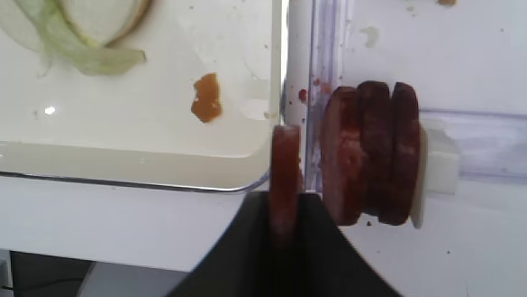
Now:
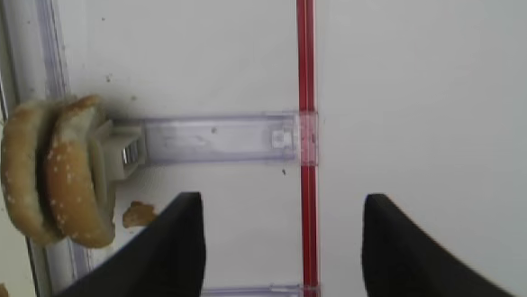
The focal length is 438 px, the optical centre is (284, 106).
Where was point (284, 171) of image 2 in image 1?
out of view
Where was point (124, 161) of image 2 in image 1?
out of view
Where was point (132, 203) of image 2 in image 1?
out of view
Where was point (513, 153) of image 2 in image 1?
out of view
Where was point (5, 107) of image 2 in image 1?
out of view
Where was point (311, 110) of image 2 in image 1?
out of view
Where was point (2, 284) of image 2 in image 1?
[212, 71]
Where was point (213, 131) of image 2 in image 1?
out of view
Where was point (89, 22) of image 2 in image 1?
out of view
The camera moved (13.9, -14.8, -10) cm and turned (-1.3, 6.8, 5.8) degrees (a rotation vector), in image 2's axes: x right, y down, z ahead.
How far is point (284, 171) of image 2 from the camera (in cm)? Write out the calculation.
Same point in image 1: out of view, so can't triangulate
Depth by eye: about 30.5 cm
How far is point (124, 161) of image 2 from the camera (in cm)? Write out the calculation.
Same point in image 1: out of view, so can't triangulate
Depth by eye: about 26.4 cm
